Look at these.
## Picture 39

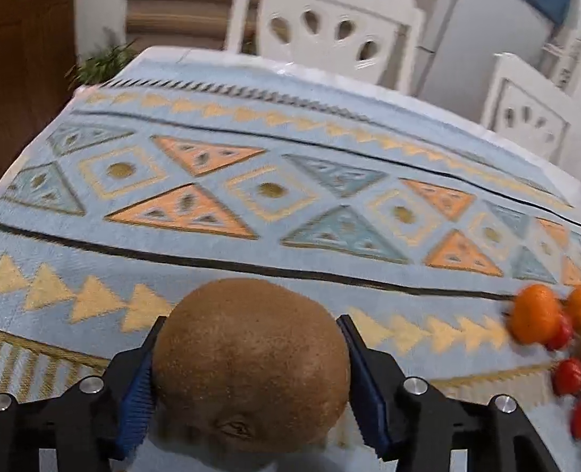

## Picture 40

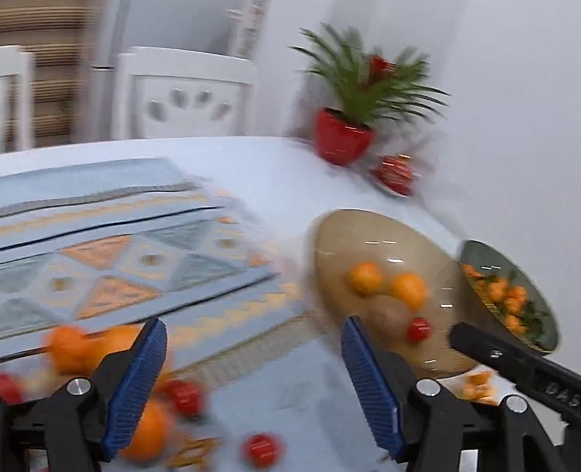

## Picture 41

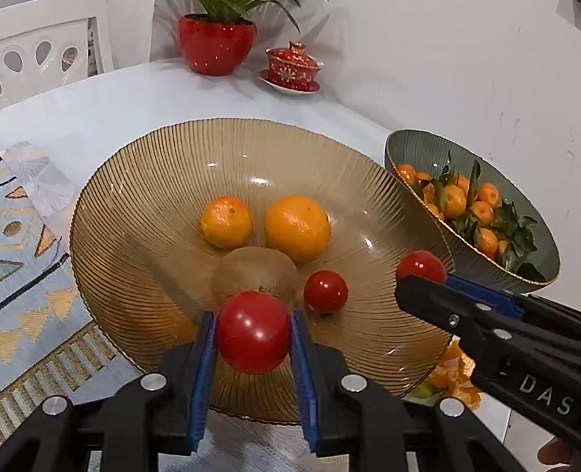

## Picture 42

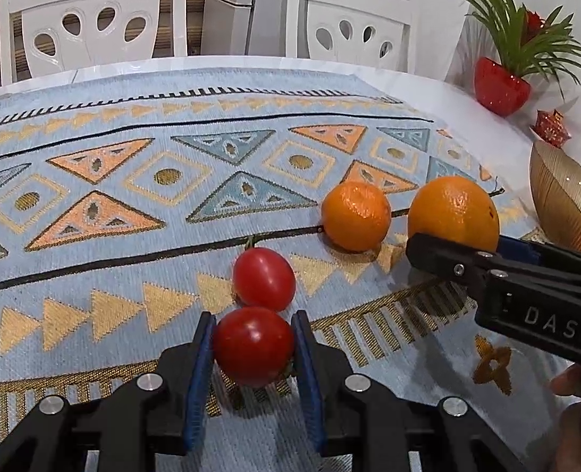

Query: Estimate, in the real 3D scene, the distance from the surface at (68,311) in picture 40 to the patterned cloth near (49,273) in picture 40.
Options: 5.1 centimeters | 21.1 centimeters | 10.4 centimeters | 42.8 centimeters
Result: 5.1 centimeters
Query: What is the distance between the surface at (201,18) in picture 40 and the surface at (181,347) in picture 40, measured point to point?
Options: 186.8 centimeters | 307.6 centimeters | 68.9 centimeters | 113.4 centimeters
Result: 113.4 centimeters
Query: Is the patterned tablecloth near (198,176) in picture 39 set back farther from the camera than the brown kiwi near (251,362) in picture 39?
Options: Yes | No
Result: Yes
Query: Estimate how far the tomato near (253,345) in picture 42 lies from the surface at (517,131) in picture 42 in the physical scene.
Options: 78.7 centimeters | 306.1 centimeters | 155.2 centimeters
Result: 78.7 centimeters
